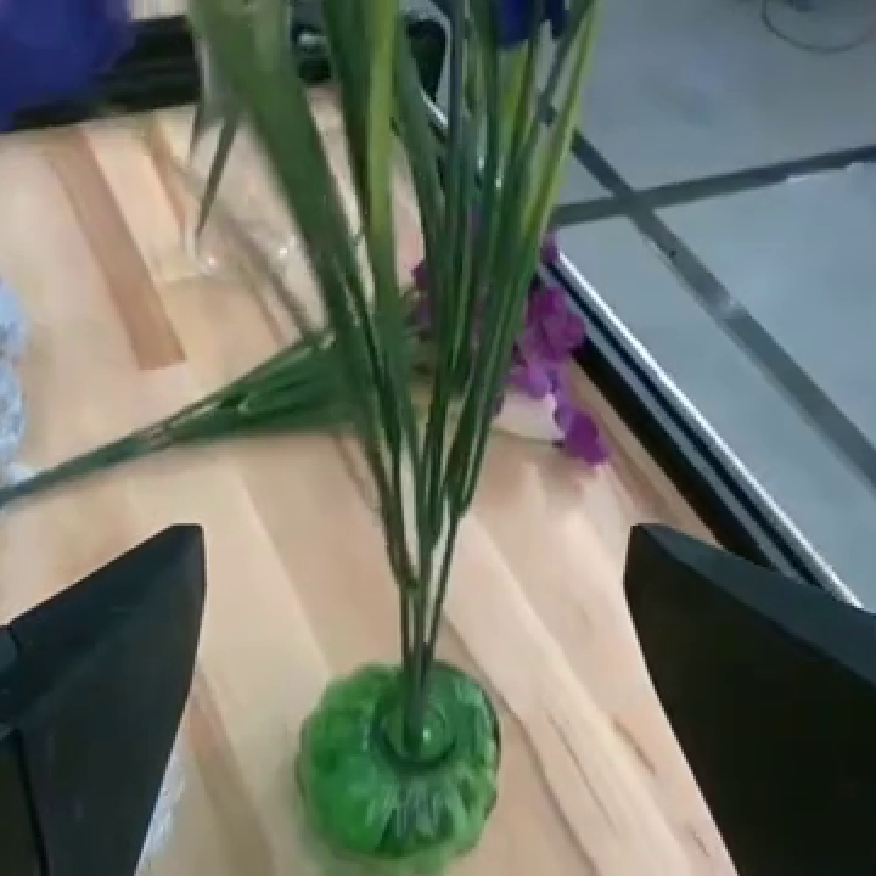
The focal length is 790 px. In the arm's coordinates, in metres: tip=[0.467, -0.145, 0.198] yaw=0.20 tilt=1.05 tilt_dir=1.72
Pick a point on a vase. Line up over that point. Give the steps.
Vase: pixel (400, 767)
Going straight down, the gripper lands at: (343, 834)
Gap right in the image ≈ 0.014 m
Gap up in the image ≈ 0.013 m
Image right, in the arm's axes = (cos(yaw), sin(yaw)) = (cos(0.20), sin(0.20)) = (0.980, 0.199)
Image up, in the arm's axes = (-sin(yaw), cos(yaw)) = (-0.199, 0.980)
Move = gap right · image right + gap up · image up = 0.014 · (0.980, 0.199) + 0.013 · (-0.199, 0.980) = (0.011, 0.016) m
Target = tip + move = (0.467, -0.145) + (0.011, 0.016) = (0.478, -0.129) m
Length of the move = √(0.011² + 0.016²) = 0.019 m
Already lined up (within 0.02 m)? 0.019 < 0.02, so yes
